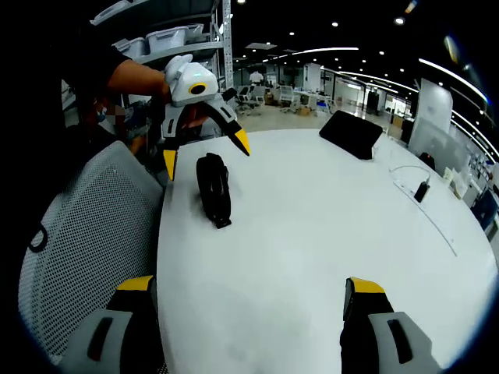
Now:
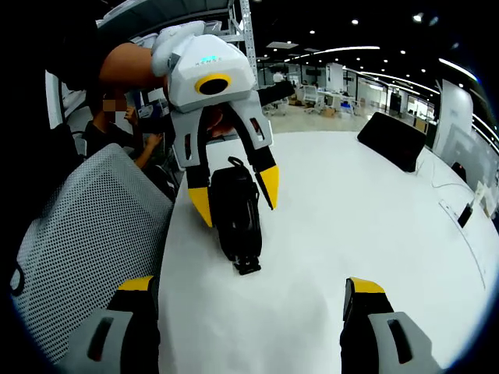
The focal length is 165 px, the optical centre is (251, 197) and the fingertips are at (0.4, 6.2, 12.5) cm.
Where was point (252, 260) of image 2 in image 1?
[225, 217]
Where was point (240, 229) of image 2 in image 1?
[216, 193]
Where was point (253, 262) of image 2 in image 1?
[226, 219]
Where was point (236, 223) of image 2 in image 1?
[213, 187]
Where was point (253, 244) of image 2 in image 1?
[225, 206]
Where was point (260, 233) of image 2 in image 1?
[229, 200]
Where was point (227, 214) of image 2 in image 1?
[207, 179]
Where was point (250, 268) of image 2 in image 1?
[223, 222]
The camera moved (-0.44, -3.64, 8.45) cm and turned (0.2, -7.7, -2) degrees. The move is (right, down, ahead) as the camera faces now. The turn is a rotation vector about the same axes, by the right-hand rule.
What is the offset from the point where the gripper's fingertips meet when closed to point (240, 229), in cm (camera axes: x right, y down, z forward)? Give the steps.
In image 1: (216, 193)
Lens distortion: small
Without the rotation = (216, 193) rotated by (-0.2, 7.7, 2) degrees = (239, 193)
Shift in y = 193 - 229 = -36 px
Pixels from centre = 193 - 197 = -4 px
Depth = (focal length × move down - pixels from centre × move ahead) / shift = (165 × (-3.64) - (-4) × 8.45) / (-36) = (-600.6 - (-33.8)) / (-36) = -566.8 / (-36) = 15.7 cm
Right of the camera = (x - centre x) × depth / focal length = (240 - 251) × 15.7 / 165 = -1.0 cm
Down from the camera = (y - centre y) × depth / focal length = (229 - 197) × 15.7 / 165 = 3.0 cm
From the fingertips = (right, down, depth) - fingertips = (-1.0, 3.0, 15.7) - (0.4, 6.2, 12.5) = (-1.4, -3.2, 3.2) cm
Is that point where the fingertips would close? no
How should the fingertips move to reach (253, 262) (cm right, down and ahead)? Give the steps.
In image 1: (226, 219)
Lens distortion: too large to triangulate
Depth by eye ≈ 16.8 cm
Right of the camera ≈ 0.3 cm
Down from the camera ≈ 7.1 cm
From the fingertips = (right, down, depth) - fingertips = (0.3, 7.1, 16.8) - (0.4, 6.2, 12.5) = (-0.1, 0.9, 4.3) cm
Is that point where the fingertips would close? no
